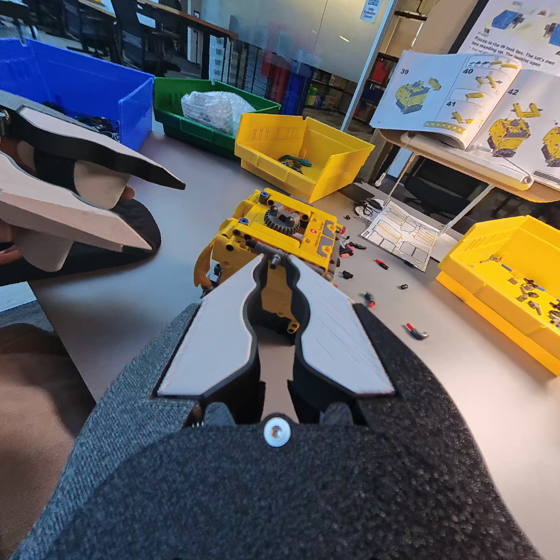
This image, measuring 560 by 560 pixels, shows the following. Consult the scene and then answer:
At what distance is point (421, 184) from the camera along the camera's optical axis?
192.4cm

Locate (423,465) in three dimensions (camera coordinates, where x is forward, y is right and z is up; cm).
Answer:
(4.7, 2.8, -3.7)

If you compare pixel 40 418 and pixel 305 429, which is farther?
pixel 40 418

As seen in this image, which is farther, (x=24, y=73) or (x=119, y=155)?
(x=24, y=73)

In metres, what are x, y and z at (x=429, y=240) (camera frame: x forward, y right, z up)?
(0.497, 0.315, 0.083)

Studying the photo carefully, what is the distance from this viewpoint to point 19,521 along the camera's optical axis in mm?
119

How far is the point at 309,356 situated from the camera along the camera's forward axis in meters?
0.073

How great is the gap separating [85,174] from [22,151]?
0.034m

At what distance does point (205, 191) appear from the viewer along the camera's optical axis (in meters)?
0.412

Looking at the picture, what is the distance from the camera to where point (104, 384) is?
169mm

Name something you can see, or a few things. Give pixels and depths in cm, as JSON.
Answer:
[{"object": "grey connector pin", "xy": [276, 257], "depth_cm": 15.4}, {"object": "green bin", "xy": [212, 121], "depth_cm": 50.4}, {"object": "blue bin", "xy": [75, 81], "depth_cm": 47.4}]

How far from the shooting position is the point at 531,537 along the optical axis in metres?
0.170

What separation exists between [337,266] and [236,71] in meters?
6.127

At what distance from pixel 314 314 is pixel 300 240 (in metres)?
0.097

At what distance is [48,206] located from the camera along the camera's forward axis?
11.2 centimetres

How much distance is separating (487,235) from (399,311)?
0.244 m

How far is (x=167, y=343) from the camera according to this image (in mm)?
77

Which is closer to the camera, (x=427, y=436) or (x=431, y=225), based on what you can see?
(x=427, y=436)
